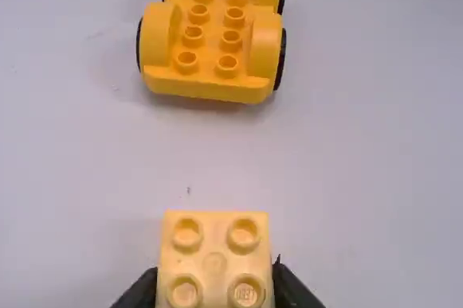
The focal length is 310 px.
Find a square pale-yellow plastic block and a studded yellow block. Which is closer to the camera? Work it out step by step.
Square pale-yellow plastic block: pixel (216, 305), depth ≈ 8.1 cm
Studded yellow block: pixel (212, 42), depth ≈ 12.9 cm
Depths: 8.1 < 12.9
Answer: square pale-yellow plastic block
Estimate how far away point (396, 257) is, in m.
0.110
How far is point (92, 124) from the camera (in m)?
0.133
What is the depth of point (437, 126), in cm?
14.0
